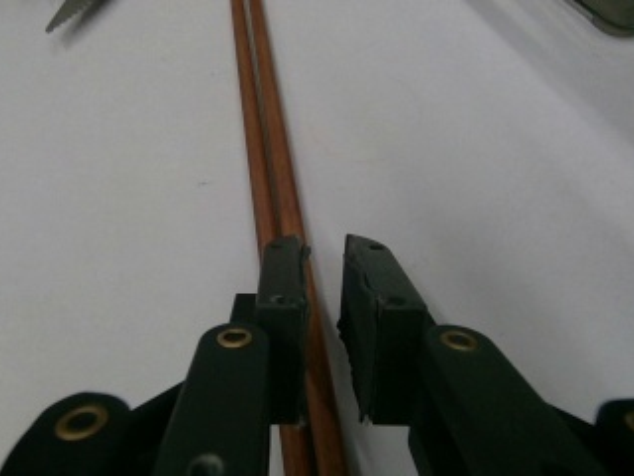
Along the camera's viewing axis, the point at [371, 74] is 15.8 centimeters out.
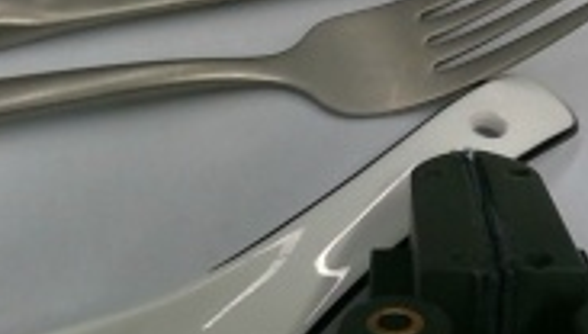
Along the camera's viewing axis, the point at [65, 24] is 13.4 centimeters out.
